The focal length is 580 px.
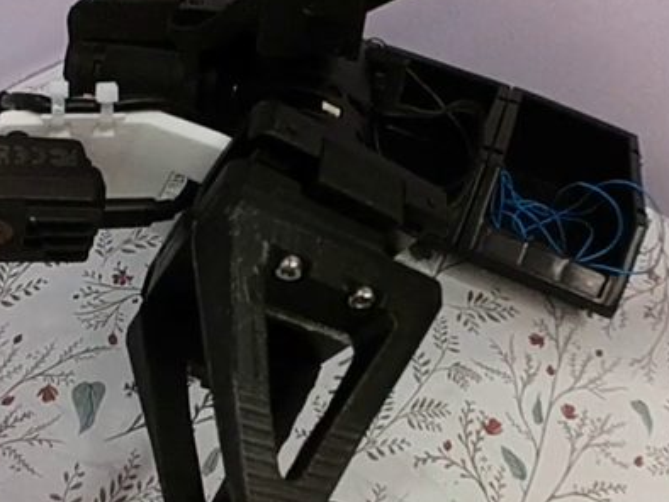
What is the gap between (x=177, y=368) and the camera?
0.564ft

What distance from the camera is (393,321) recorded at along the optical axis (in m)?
0.15

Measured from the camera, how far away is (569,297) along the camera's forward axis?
0.37m

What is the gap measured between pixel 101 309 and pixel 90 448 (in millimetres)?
97

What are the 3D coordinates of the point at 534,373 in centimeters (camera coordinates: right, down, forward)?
(12.9, 7.8, 35.3)

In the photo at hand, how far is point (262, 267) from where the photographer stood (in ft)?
0.43

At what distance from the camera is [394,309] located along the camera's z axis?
0.15 meters

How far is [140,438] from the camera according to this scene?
0.932 ft

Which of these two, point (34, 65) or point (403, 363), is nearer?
point (403, 363)

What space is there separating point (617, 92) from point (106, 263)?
1.661 ft

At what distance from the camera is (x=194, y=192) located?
17.1 centimetres

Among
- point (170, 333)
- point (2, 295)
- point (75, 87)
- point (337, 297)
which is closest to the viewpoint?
point (337, 297)

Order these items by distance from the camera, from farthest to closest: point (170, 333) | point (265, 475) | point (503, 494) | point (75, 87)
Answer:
point (503, 494) → point (75, 87) → point (170, 333) → point (265, 475)

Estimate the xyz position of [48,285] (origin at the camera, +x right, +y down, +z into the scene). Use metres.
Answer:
(-0.187, 0.022, 0.347)

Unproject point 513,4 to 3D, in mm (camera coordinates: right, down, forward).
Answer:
(185, -253, 540)

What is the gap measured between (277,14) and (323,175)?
6.5cm

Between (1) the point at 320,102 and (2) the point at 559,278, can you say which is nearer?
(1) the point at 320,102

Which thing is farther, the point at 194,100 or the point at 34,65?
the point at 34,65

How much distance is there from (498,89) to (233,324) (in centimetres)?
41.3

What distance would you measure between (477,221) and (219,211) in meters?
0.28

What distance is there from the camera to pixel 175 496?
0.500 feet

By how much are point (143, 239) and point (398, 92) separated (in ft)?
0.84

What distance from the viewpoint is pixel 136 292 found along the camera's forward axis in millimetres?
356
